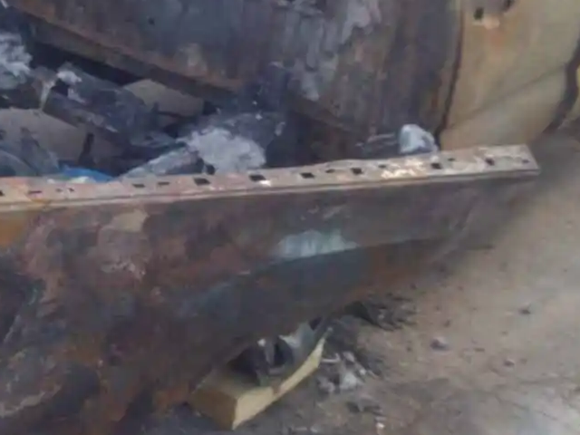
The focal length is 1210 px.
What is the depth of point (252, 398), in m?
3.342
